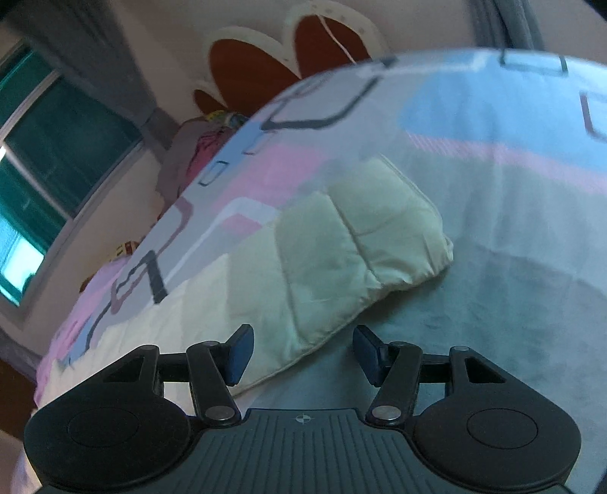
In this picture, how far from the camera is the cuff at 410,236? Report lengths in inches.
7 inches

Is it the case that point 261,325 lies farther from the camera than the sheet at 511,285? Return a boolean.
true

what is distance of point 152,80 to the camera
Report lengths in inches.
54 inches

